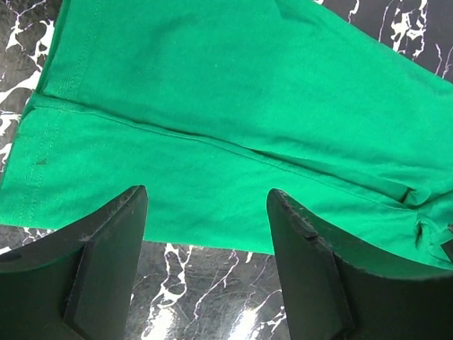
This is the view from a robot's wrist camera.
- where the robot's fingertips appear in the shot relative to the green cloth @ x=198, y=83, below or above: below
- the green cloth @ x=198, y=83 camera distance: 251 mm
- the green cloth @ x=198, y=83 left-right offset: left 8 mm
